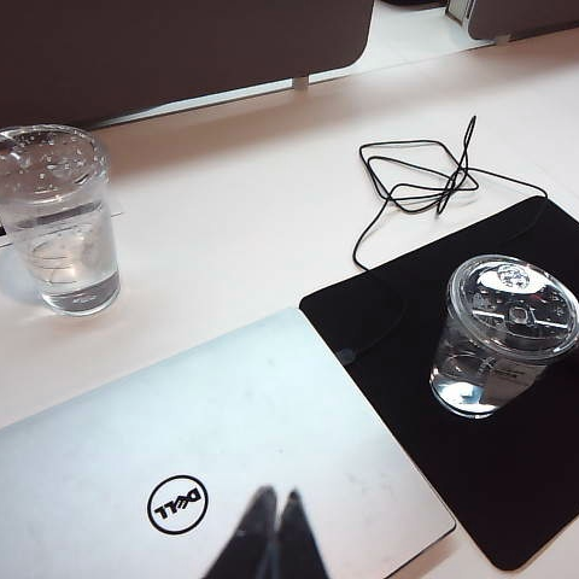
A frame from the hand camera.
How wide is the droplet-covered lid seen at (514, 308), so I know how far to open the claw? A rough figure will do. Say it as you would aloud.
ninety-six millimetres
